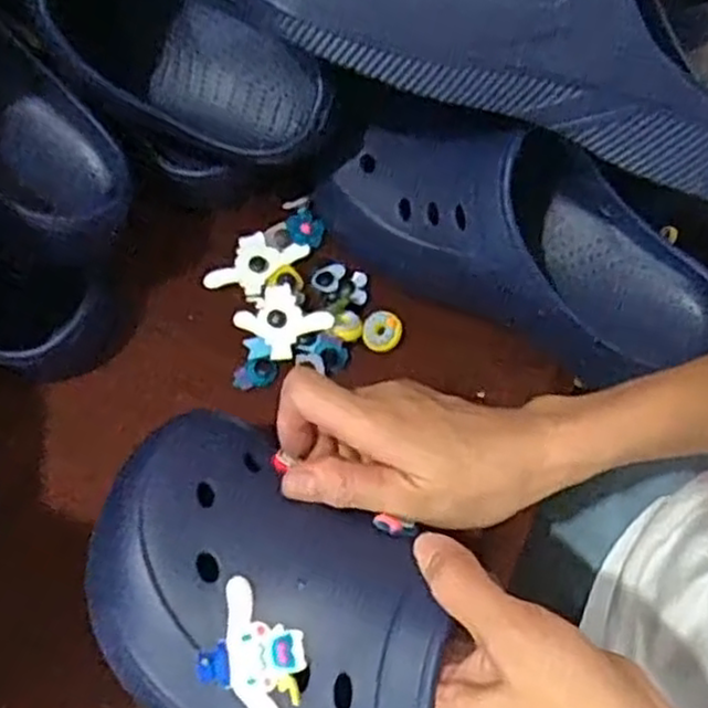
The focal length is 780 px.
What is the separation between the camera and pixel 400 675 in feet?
1.017

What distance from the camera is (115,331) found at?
47.2 centimetres

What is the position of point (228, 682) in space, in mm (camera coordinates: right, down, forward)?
(-50, 129, 315)

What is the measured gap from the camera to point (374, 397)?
360mm

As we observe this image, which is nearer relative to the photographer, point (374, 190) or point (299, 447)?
point (299, 447)

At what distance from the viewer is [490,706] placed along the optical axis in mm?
289

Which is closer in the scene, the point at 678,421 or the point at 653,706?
the point at 653,706

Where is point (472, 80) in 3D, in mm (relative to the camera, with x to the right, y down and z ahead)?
(56, -130, 368)

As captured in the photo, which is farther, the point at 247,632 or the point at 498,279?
the point at 498,279

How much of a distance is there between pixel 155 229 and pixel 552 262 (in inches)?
9.52

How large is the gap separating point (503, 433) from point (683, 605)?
0.194 m

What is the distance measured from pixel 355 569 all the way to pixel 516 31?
0.252 m

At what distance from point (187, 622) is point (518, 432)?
162 mm

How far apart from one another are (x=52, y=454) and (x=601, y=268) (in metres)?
0.332

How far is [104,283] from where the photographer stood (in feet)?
1.515

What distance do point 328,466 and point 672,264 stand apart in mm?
238

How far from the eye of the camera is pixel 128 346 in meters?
0.475

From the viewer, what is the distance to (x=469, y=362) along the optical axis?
1.510 feet

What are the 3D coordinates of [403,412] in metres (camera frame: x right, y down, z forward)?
(0.022, 0.026, 0.353)

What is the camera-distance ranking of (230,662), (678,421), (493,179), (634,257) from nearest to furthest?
1. (230,662)
2. (678,421)
3. (493,179)
4. (634,257)

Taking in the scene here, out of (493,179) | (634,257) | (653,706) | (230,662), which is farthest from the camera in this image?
(634,257)

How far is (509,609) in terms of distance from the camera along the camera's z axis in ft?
0.947

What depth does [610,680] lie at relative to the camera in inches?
11.17
